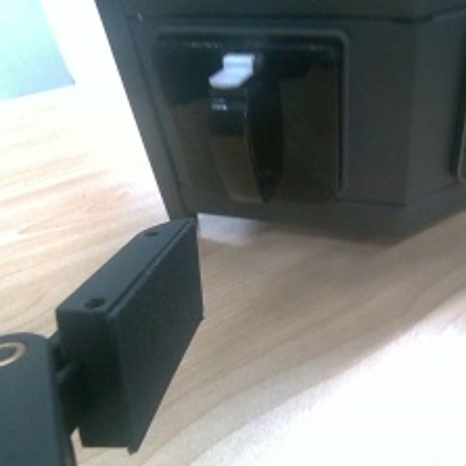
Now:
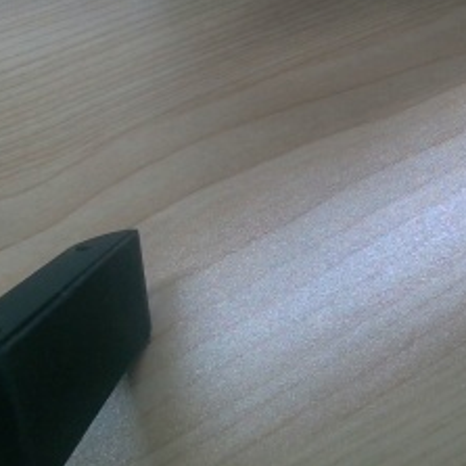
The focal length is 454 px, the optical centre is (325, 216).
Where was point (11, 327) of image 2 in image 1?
on the gripper
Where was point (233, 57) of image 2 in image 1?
[246, 236]
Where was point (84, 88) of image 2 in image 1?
hidden
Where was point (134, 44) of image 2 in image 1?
hidden
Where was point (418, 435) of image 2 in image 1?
out of view
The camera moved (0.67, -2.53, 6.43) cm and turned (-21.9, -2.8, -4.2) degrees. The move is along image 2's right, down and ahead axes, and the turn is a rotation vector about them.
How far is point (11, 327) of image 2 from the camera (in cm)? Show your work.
Same point in image 1: it moves with the camera, so can't triangulate
Depth by eye ≈ 5.8 cm
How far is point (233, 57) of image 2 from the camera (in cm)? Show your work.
Same point in image 1: (246, 236)
Lens distortion: small
With the camera's turn undone = (246, 236) rotated by (21.9, 2.8, 4.2) degrees = (270, 51)
Disparity in x = 270 − 233 = 37 px
Pixels from centre = 270 − 325 = -55 px
Depth = (focal length × move right − pixels from centre × move ahead) / disparity = (454 × 0.67 − (-55) × 6.43) / 37 = (304.18 − (-353.65)) / 37 = 657.83 / 37 = 17.8 cm
